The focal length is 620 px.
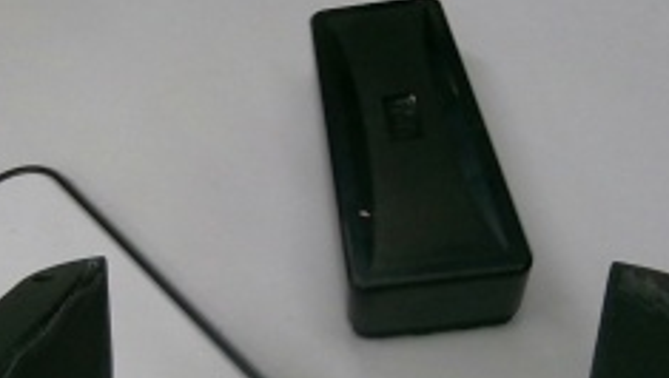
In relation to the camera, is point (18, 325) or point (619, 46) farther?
point (619, 46)

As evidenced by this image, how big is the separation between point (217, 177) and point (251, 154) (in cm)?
1.6

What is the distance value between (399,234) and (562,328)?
0.05m

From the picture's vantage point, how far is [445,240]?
168 mm

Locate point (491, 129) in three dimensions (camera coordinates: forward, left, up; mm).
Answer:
(228, -55, 21)

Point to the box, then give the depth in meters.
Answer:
(414, 160), 0.186 meters

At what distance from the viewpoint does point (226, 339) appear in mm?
179

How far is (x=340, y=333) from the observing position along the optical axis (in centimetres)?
17.9

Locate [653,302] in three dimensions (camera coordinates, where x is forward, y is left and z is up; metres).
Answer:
(0.086, -0.043, -0.016)

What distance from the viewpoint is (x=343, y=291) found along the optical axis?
18.8 cm

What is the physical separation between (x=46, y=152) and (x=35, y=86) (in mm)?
43

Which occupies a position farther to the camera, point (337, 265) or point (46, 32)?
point (46, 32)

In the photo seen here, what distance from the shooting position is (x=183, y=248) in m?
0.20

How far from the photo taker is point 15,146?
239mm

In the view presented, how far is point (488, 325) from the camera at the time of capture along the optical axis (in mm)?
178

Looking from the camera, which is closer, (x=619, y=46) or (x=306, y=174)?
(x=306, y=174)

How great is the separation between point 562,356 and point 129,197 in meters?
0.15

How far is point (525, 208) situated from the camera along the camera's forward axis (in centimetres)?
20.4
